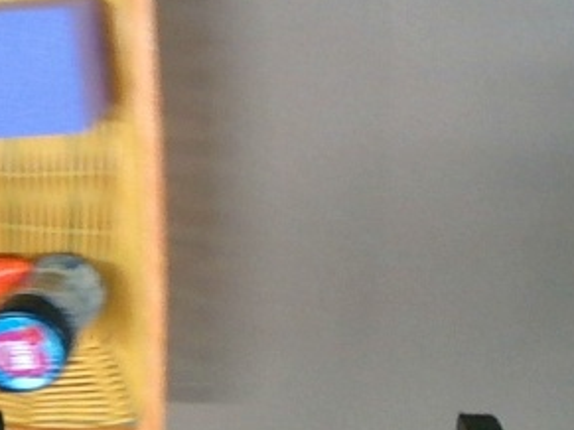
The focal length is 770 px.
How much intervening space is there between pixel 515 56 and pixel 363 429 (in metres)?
0.26

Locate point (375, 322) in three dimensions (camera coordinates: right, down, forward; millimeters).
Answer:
(55, 66, 477)

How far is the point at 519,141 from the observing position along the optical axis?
435 mm

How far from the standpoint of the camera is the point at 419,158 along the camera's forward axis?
439mm

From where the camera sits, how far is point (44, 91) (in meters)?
0.36

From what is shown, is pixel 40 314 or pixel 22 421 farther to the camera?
pixel 22 421

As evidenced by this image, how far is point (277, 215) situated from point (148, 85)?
12.8 centimetres

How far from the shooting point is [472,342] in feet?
1.58

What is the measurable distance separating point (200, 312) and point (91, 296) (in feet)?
0.23

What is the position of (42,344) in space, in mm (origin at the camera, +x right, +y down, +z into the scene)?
(-121, 64, 381)

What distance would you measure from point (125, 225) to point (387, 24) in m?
0.18

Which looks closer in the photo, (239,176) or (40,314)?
(40,314)

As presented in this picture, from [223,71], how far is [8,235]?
0.16 meters

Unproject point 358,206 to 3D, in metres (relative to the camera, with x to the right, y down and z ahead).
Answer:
(0.041, -0.006, 0.449)

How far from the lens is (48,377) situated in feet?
1.27

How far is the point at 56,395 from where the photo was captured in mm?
452

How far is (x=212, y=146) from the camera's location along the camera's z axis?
436mm

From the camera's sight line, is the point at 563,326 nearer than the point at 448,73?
No

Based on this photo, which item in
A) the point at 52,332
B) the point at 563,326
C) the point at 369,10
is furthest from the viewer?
the point at 563,326

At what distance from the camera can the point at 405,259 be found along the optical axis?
18.18 inches

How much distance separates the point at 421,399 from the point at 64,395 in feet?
0.73

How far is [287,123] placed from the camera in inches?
16.98

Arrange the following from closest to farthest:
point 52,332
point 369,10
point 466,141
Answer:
1. point 52,332
2. point 369,10
3. point 466,141
